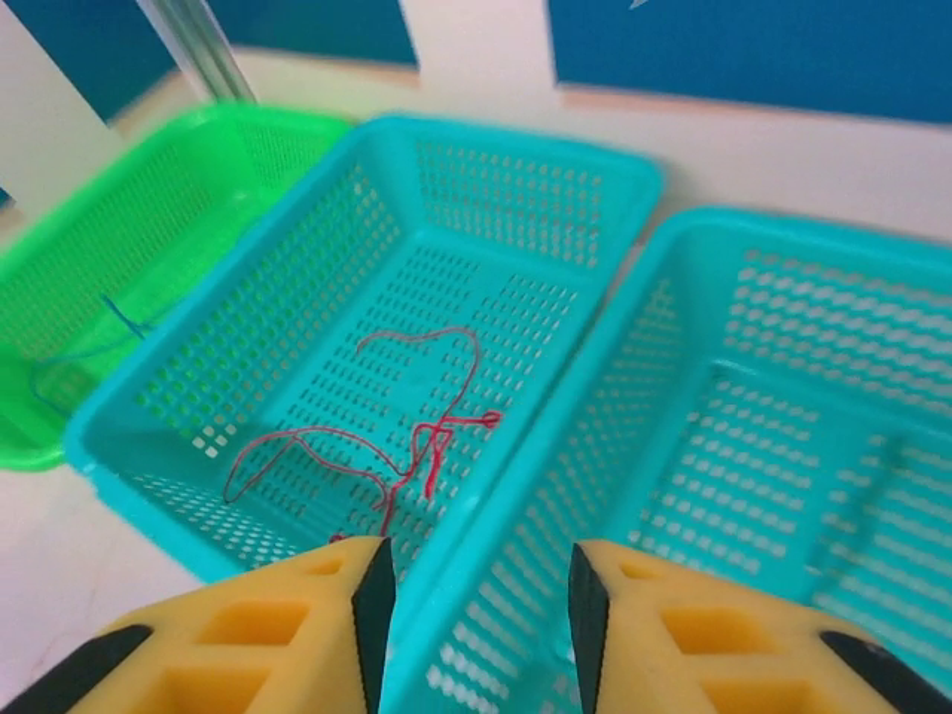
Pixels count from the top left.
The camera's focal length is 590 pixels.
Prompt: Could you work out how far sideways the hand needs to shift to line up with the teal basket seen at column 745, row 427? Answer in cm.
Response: 16.9 centimeters right to line up with the teal basket seen at column 745, row 427.

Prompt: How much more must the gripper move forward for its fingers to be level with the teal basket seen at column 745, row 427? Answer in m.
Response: Still 0.242 meters.

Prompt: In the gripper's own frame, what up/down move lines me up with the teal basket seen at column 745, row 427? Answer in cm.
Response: The gripper's vertical error to the teal basket seen at column 745, row 427, expressed in its own frame, is 13.3 centimeters down.

